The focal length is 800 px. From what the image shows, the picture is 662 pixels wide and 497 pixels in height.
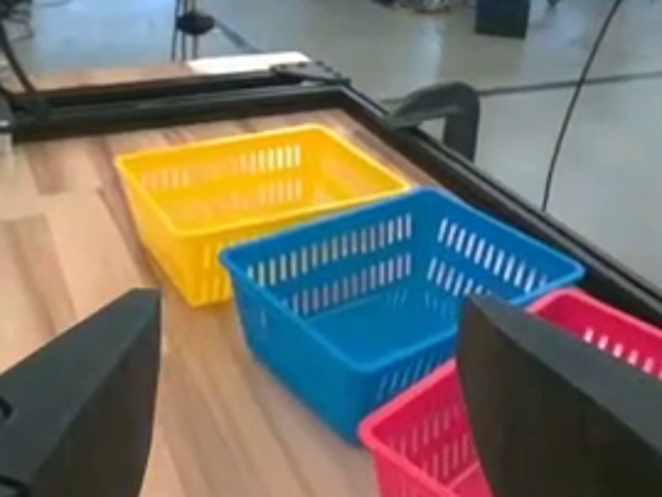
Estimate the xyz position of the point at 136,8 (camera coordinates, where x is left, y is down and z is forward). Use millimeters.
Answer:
(951, -1170, 3753)

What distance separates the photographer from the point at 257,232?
435 millimetres

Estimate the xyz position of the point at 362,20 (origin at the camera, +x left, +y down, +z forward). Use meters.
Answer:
(-0.165, -1.236, 4.293)

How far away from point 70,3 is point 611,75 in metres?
2.606

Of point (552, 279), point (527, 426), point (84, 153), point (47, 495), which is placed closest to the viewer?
point (47, 495)

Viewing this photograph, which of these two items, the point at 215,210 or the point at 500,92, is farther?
the point at 500,92

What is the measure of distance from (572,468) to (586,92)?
12.032ft

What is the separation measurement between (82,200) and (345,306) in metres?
0.215

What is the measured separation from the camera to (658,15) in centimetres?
478.5

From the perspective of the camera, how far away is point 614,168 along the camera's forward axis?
9.266 ft

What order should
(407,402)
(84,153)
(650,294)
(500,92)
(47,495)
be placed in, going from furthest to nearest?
1. (500,92)
2. (84,153)
3. (650,294)
4. (407,402)
5. (47,495)

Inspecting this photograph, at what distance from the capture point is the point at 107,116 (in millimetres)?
669

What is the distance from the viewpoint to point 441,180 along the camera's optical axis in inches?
24.47

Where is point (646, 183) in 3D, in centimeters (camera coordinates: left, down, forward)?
(-102.7, -22.1, 273.6)

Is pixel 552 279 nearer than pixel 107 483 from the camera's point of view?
No

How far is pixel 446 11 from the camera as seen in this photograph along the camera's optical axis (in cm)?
449.9

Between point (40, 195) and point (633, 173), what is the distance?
2.553 metres

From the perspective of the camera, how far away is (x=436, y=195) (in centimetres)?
47.7

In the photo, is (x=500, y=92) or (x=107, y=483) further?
(x=500, y=92)

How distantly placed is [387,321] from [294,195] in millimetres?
152

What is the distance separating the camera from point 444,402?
0.337 metres

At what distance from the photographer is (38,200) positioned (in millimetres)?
551

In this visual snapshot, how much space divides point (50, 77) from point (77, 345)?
2.383ft
